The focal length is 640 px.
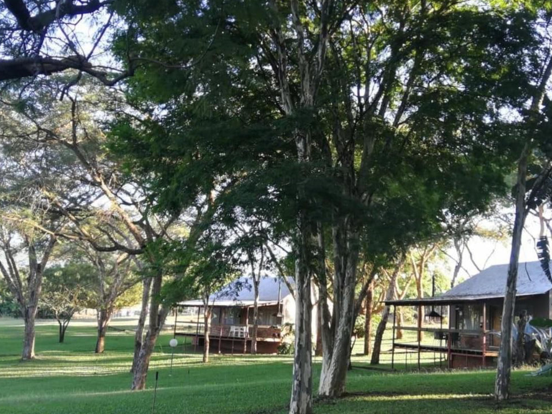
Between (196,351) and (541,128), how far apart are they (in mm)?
34712

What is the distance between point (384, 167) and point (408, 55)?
2227 millimetres

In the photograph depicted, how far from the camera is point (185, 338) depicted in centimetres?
5079

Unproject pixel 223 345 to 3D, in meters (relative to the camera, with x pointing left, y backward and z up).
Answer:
(3.60, -44.68, -9.53)

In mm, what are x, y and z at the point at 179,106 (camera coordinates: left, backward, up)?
(1760, -11976, 1850)

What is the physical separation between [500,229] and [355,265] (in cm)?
2694

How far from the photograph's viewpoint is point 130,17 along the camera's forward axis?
24.4ft

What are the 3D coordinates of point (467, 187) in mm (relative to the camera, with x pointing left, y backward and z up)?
(-3702, -12214, 384)

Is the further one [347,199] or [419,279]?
[419,279]

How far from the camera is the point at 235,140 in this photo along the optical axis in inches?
417

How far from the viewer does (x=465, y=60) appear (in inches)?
458

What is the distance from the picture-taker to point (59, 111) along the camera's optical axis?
68.3 feet

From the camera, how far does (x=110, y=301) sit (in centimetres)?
4314

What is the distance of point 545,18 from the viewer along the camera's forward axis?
12.0 metres

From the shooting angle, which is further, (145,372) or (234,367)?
(234,367)

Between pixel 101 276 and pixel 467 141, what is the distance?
34.2m

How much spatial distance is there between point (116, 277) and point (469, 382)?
3178 cm

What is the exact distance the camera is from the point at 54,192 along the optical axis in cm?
2329

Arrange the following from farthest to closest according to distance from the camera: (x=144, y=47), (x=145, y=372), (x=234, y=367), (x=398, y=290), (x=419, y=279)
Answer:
1. (x=398, y=290)
2. (x=419, y=279)
3. (x=234, y=367)
4. (x=145, y=372)
5. (x=144, y=47)

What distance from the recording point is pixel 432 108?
11.7m

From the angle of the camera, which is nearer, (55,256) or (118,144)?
(118,144)

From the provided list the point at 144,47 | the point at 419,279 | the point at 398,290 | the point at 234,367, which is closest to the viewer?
the point at 144,47

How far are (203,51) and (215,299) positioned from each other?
635cm
